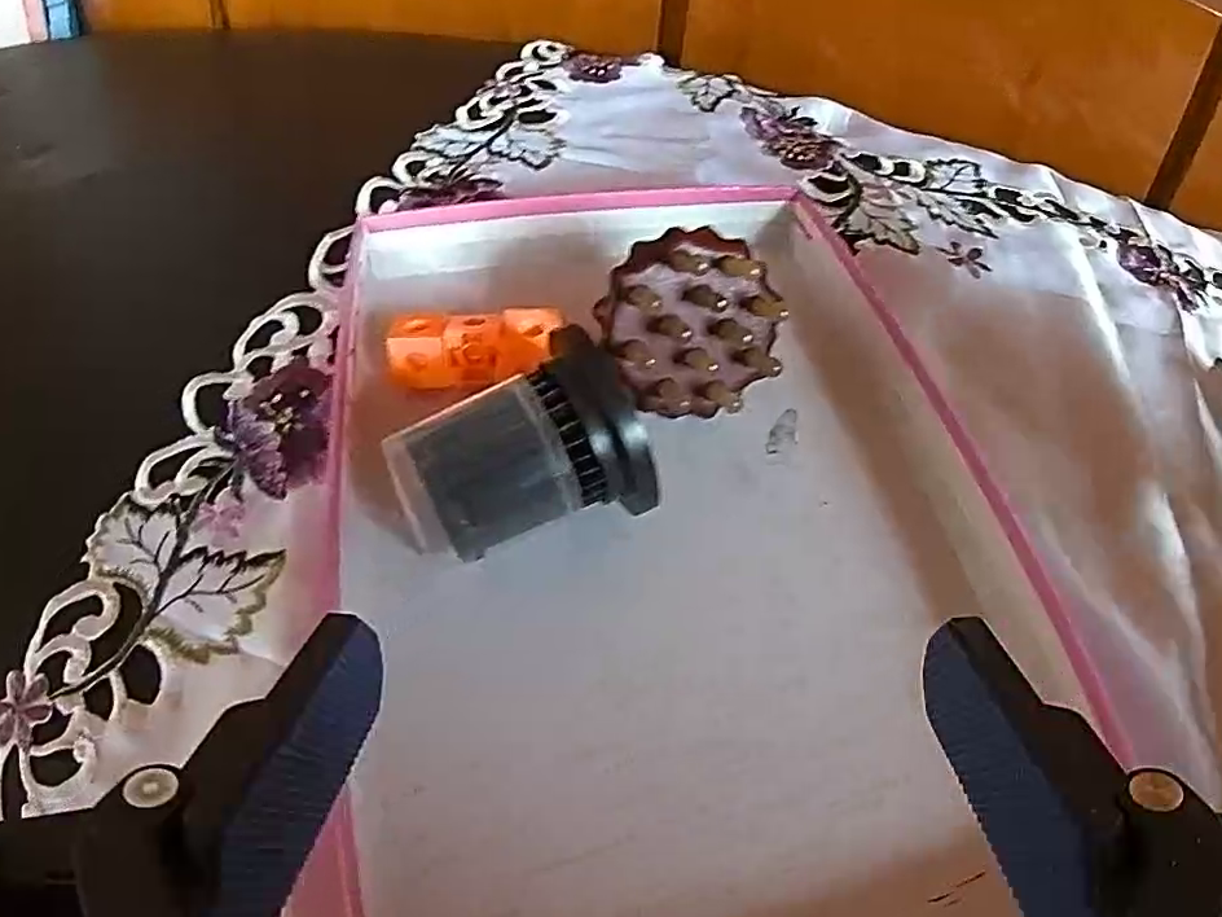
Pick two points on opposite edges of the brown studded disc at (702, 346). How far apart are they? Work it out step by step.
True span ≈ 6.1 cm
Edge pixels: (651, 240), (734, 411)
Span in the image = √((734 - 651)² + (411 - 240)²) = 190 px
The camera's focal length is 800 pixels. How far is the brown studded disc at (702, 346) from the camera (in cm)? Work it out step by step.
Depth = focal length × true span / span in the image = 800 × 6.1 / 190 = 25.7 cm
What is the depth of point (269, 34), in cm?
51.8
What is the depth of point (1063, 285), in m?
0.363
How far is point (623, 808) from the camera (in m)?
0.179
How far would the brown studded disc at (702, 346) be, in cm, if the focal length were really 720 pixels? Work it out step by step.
Depth = focal length × true span / span in the image = 720 × 6.1 / 190 = 23.1 cm
